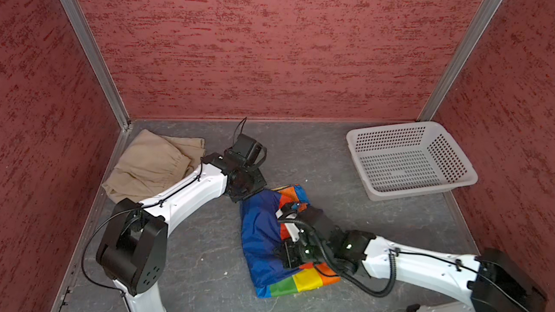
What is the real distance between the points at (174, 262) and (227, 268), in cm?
15.1
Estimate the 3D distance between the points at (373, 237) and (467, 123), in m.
0.682
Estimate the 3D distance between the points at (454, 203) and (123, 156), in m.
1.156
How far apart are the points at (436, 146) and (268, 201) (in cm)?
64.3
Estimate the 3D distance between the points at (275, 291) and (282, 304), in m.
0.050
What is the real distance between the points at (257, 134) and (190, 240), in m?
0.472
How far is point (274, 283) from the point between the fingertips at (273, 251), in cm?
7.9
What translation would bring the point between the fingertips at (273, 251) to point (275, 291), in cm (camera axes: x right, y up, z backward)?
0.5, -9.7, 1.6
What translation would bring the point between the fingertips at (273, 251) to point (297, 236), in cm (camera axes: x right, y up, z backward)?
5.4, 6.0, 6.6
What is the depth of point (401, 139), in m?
1.121
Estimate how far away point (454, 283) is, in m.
0.461
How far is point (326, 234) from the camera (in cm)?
63.3
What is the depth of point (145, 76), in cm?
111.4
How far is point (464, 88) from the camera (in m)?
1.043
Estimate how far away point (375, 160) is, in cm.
111.5
